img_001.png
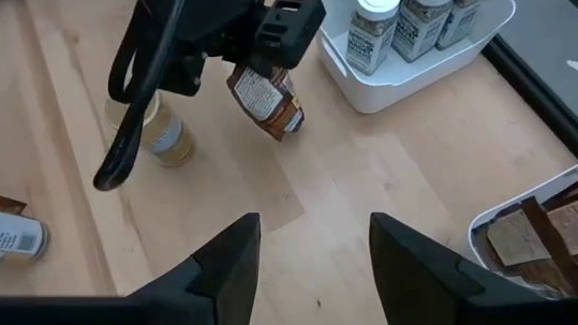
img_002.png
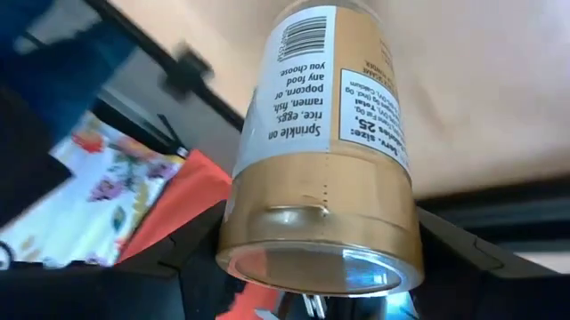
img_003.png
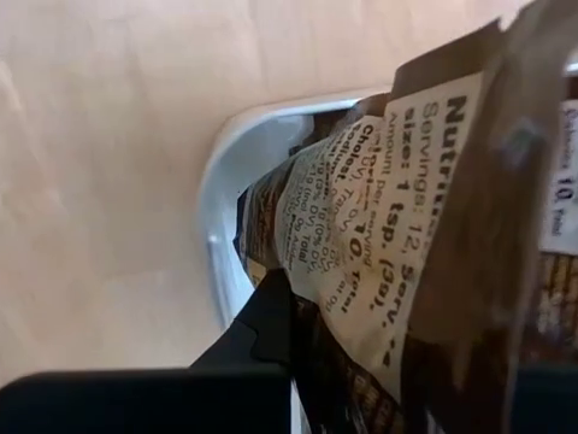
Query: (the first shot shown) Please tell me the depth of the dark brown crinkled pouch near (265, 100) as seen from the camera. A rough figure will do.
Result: 350 millimetres.
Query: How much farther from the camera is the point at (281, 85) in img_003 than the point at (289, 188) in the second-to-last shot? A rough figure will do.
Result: 96 millimetres.
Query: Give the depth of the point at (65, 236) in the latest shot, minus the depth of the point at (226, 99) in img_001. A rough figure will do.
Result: -303 millimetres.
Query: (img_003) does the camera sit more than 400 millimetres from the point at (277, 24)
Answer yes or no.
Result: No.
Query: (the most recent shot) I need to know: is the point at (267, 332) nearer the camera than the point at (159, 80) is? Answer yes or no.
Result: Yes.
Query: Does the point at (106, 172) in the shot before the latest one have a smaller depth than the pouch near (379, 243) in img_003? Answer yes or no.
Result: No.
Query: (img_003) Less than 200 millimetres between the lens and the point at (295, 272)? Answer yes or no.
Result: Yes.
